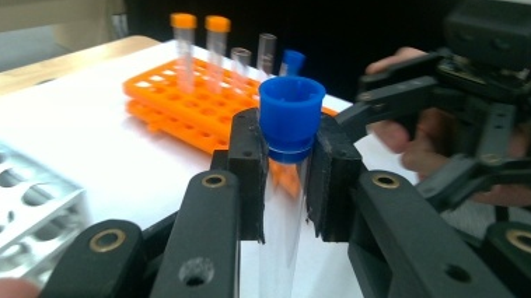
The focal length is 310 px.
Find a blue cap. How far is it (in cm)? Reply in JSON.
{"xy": [296, 128], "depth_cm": 8.8}
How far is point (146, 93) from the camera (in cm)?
33.2
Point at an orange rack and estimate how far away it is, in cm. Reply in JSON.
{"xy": [192, 115], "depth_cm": 31.2}
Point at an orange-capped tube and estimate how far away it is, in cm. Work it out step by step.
Pixel: (217, 21)
Edges: (208, 88), (219, 16)
Size in pixels = sqrt((219 - 208)^2 + (88 - 16)^2) = 73 px
Actual size: about 8.0 cm
Depth = focal length * actual size / size in pixels = 310 * 8.0 / 73 = 34.0 cm
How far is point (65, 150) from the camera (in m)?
0.309
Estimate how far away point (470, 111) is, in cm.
18.4
